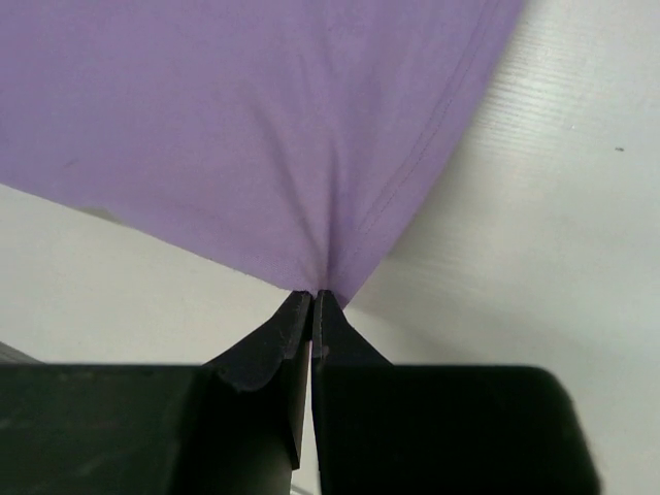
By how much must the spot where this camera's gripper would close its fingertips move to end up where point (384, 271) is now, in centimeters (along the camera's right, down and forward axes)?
(4.3, -0.4, 12.6)

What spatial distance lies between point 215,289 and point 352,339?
0.242 meters

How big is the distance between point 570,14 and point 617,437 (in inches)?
9.97

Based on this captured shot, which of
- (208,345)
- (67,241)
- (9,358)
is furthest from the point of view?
(9,358)

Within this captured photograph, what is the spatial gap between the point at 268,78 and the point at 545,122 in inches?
6.50

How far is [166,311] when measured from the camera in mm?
335

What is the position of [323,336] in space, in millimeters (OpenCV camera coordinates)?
(-2, 20, 97)

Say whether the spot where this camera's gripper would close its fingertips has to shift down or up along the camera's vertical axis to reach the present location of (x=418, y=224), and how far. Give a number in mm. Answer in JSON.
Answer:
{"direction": "up", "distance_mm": 36}

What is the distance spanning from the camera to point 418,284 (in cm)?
27.0

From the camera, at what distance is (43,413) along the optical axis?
0.033 meters

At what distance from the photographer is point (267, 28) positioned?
233 mm

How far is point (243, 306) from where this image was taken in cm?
31.2

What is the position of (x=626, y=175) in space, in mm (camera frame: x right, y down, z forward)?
(169, -45, 228)

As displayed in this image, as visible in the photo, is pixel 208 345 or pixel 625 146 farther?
pixel 208 345

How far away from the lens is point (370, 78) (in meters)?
0.230

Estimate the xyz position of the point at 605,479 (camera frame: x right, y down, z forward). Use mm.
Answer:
(173, 141, 251)

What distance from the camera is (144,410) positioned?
0.108 feet

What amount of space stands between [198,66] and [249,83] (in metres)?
0.035

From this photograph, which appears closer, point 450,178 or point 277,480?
point 277,480

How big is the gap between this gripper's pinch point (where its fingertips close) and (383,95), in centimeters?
13.9

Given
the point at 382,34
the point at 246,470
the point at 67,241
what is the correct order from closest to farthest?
the point at 246,470 → the point at 382,34 → the point at 67,241

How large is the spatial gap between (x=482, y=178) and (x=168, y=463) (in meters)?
0.252

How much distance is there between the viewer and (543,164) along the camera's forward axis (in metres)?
0.240

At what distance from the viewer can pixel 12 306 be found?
0.389 m

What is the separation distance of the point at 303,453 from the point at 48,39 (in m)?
0.359

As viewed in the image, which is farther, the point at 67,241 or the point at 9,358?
the point at 9,358

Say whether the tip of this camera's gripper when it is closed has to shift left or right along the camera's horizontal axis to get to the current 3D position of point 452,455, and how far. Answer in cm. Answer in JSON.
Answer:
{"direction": "right", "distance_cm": 1.6}
